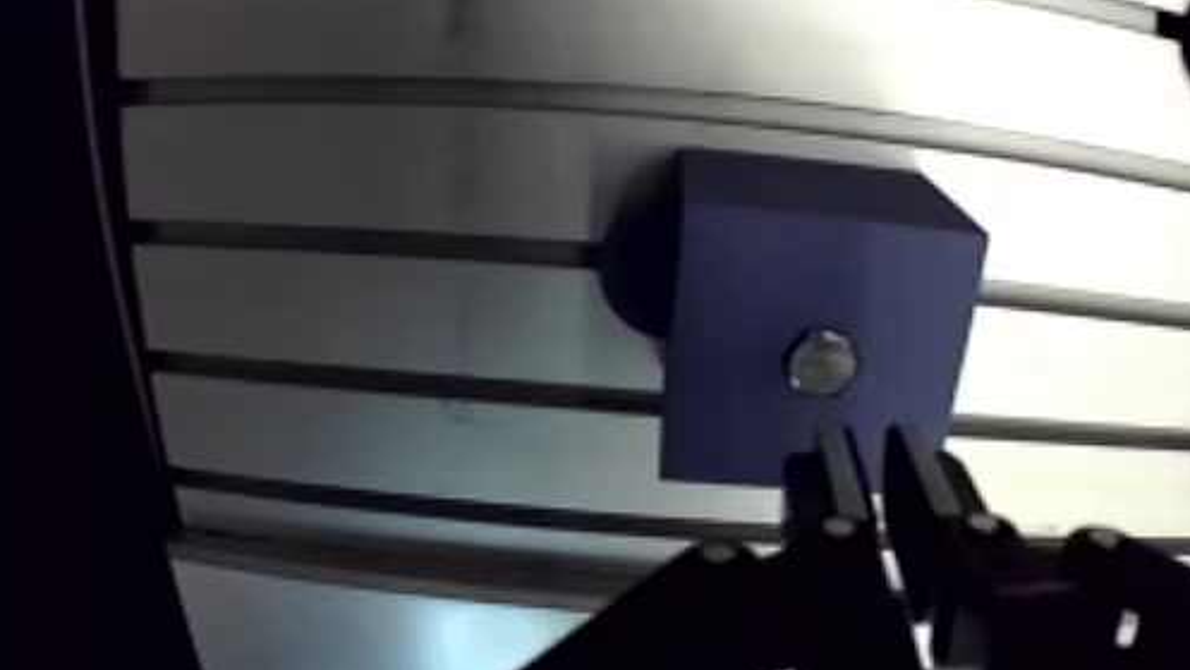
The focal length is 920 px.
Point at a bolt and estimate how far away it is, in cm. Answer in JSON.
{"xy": [820, 357], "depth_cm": 22.4}
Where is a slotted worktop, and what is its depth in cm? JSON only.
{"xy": [393, 168], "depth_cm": 27.2}
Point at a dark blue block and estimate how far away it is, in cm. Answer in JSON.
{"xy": [741, 309], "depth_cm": 22.0}
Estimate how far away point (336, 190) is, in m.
0.274
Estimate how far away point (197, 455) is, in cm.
31.5
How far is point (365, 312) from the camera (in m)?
0.293
